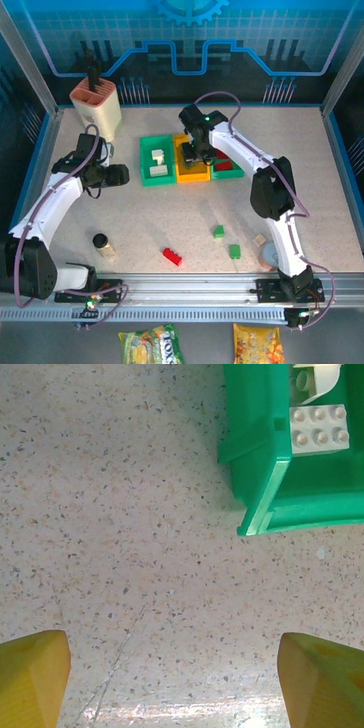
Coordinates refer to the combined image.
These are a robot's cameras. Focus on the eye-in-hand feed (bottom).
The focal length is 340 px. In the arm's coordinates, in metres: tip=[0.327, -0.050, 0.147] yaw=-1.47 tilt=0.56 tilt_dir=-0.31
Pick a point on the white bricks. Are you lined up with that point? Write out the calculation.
White bricks: pixel (317, 430)
Going straight down, the gripper lands at: (124, 585)
Offset right in the image ≈ 0.129 m
Offset up in the image ≈ 0.106 m
Image right, in the arm's axes = (cos(yaw), sin(yaw)) = (cos(-1.47), sin(-1.47)) = (0.101, -0.995)
Image up, in the arm's axes = (-sin(yaw), cos(yaw)) = (0.995, 0.101)
Move = offset right × image right + offset up × image up = 0.129 × (0.101, -0.995) + 0.106 × (0.995, 0.101) = (0.118, -0.118) m
New position = tip + move = (0.327, -0.050) + (0.118, -0.118) = (0.445, -0.168) m
Distance to move = √(0.118² + (-0.118)²) = 0.167 m
Lined up (within 0.02 m)? 0.167 ≥ 0.02, so no
